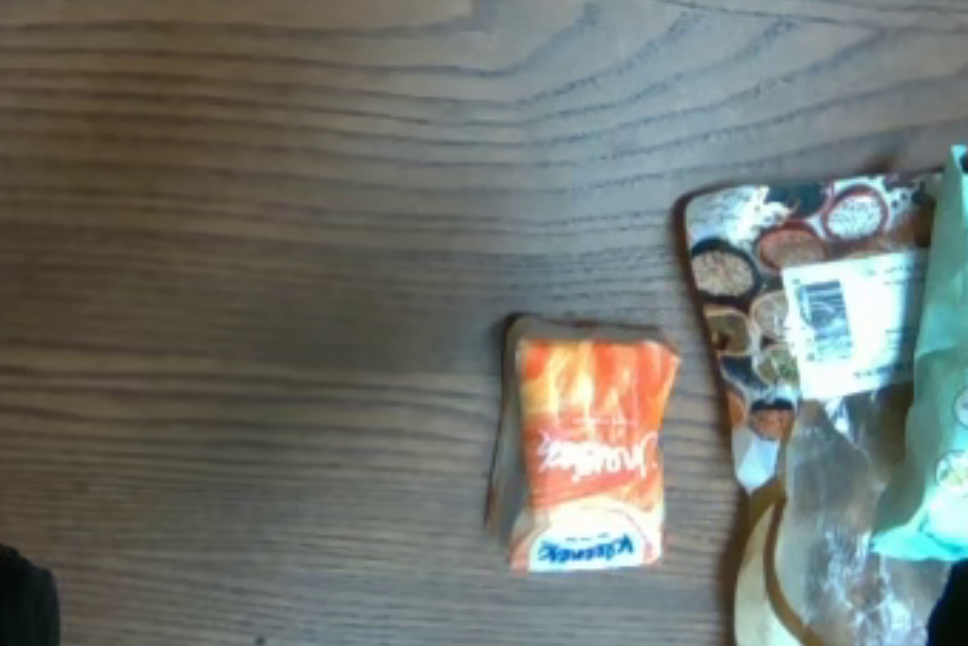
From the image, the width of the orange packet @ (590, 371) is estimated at 4.8 centimeters.
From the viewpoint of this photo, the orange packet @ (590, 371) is 27.4 centimeters away.
